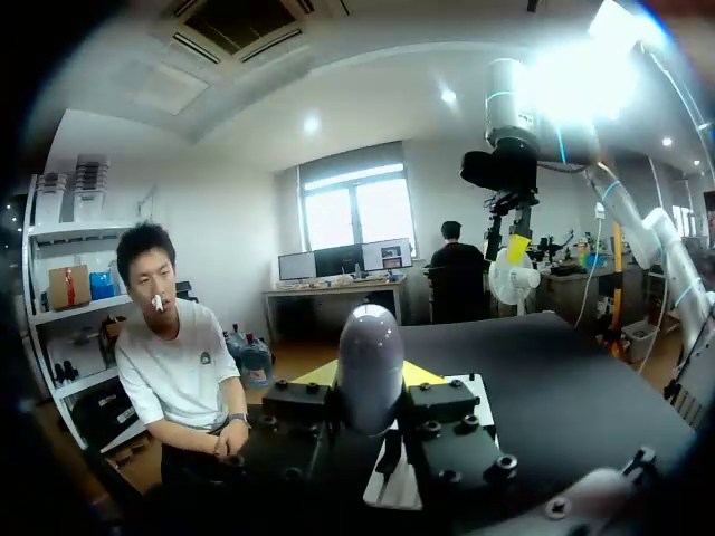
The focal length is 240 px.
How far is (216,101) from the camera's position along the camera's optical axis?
52.54 inches

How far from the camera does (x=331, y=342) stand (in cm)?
279.3

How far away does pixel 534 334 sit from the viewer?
51.9 cm

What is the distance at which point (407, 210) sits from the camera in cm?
297.3

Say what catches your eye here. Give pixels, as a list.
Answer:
- case (372, 351)

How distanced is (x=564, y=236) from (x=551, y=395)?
3.074m

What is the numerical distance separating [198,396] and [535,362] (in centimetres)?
97.0

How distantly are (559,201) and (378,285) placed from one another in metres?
2.636

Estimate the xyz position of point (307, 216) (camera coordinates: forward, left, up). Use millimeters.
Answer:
(3398, 906, 860)

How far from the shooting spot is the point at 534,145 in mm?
246

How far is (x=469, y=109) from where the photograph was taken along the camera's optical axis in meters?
2.048

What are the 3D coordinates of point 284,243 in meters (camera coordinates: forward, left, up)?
(3.356, 1.252, 0.437)

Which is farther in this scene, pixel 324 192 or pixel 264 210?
pixel 324 192

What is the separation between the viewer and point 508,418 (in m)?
0.258

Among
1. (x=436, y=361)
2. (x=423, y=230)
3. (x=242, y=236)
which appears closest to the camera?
(x=436, y=361)

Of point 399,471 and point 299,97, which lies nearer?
point 399,471

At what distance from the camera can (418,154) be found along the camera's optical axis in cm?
278.3

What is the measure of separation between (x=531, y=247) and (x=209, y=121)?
3.172 metres
